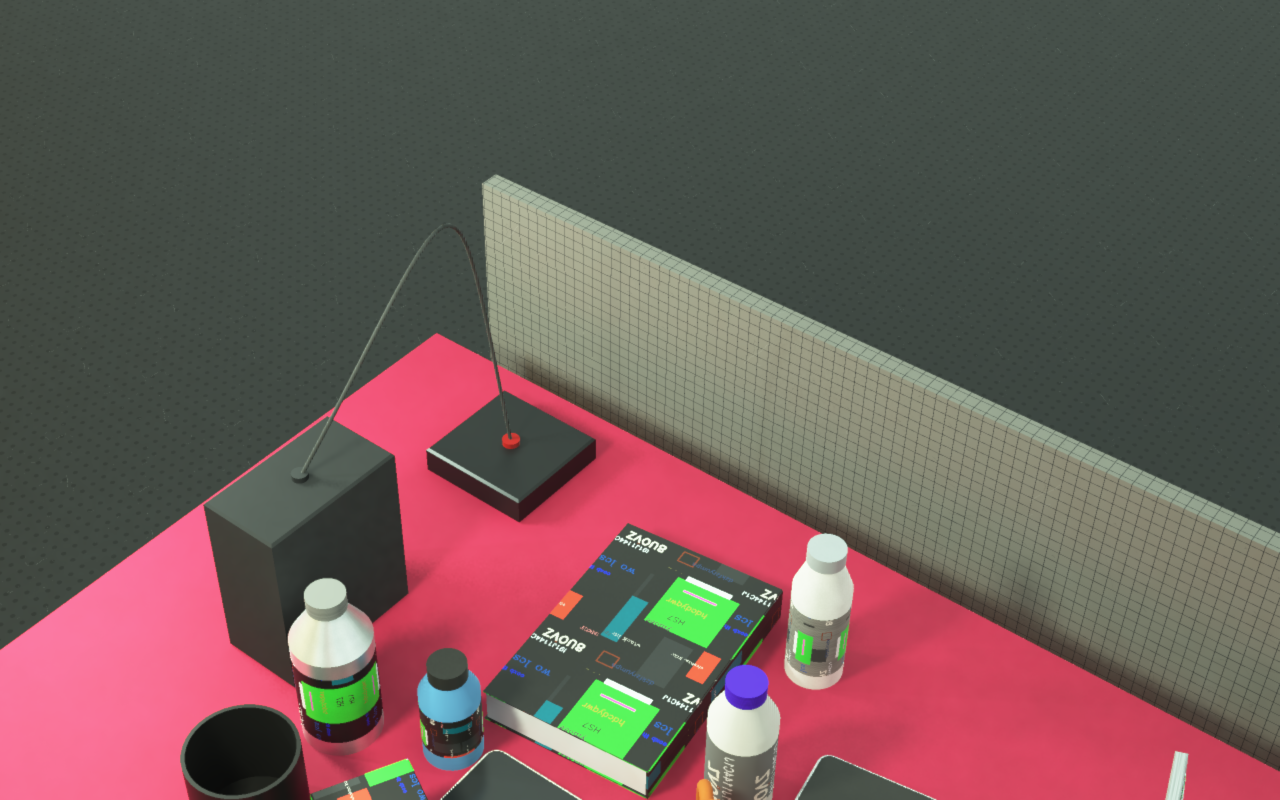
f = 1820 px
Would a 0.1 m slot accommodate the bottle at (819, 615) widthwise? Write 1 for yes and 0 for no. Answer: 1
